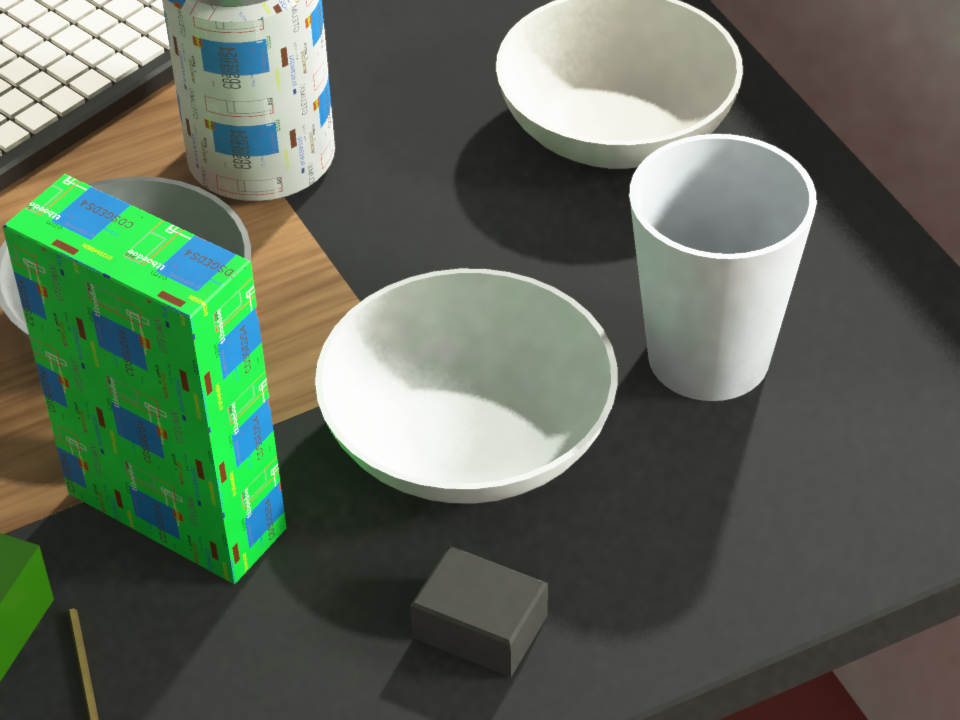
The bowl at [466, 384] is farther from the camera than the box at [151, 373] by 15.1 cm.
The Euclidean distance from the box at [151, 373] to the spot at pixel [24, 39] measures 38.7 cm.
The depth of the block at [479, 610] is 88.5 cm.
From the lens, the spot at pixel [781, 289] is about 94.9 cm away.
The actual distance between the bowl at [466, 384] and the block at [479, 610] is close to 15.0 cm.
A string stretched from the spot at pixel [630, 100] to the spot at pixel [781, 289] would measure 23.1 cm.
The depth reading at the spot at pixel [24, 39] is 117.1 cm.
